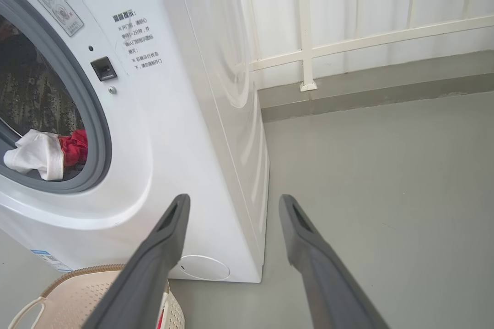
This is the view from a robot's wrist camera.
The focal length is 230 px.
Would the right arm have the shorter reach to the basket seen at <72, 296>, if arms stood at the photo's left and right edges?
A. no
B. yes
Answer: A
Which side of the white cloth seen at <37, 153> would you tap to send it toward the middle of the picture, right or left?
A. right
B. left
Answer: B
